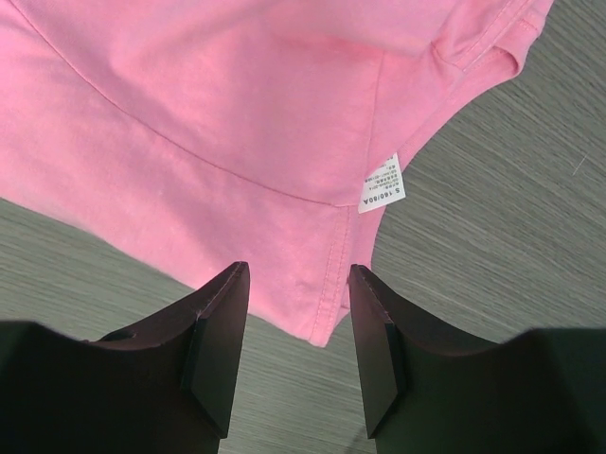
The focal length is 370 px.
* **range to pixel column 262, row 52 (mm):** 187
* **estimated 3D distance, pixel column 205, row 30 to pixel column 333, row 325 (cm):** 17.0
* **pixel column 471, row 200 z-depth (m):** 0.236
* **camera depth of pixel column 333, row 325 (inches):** 8.5
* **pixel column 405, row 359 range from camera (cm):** 6.9
